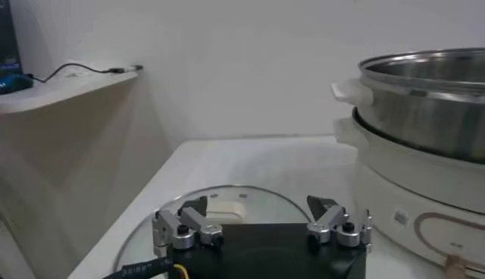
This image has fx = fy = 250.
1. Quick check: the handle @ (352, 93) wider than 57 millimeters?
No.
